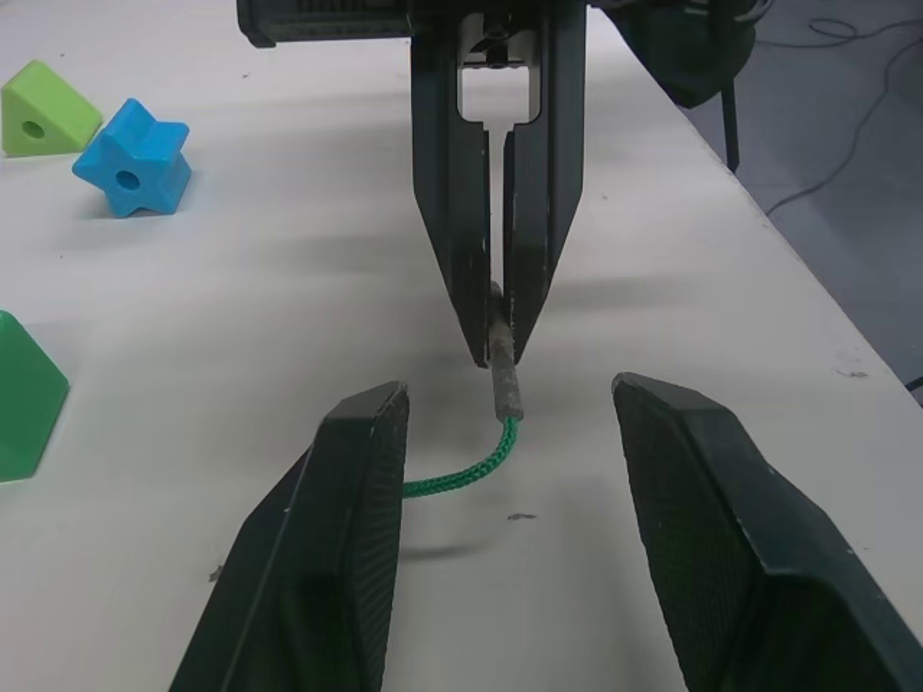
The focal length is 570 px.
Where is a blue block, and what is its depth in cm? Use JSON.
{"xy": [133, 159], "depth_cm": 19.2}
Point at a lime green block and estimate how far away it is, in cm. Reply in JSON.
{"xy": [49, 118], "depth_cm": 23.1}
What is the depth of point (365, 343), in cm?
15.5
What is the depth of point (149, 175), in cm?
19.6
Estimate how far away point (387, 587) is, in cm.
7.3
